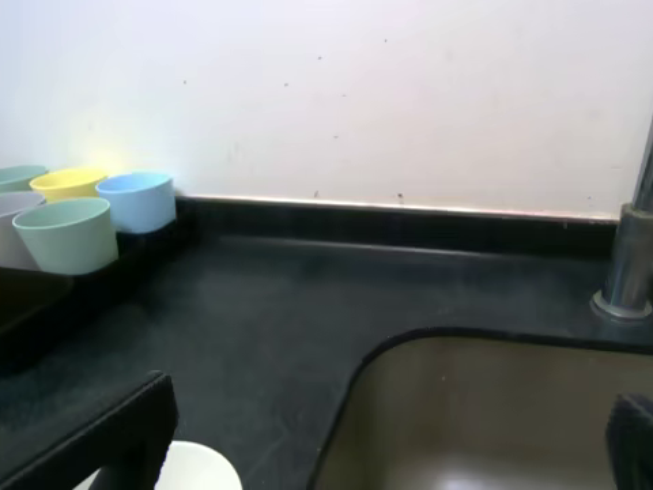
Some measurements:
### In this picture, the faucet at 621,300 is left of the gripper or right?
right

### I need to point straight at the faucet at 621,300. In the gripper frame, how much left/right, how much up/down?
right: 7.4 inches / down: 5.6 inches

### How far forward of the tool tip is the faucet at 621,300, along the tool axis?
approx. 9.4 inches

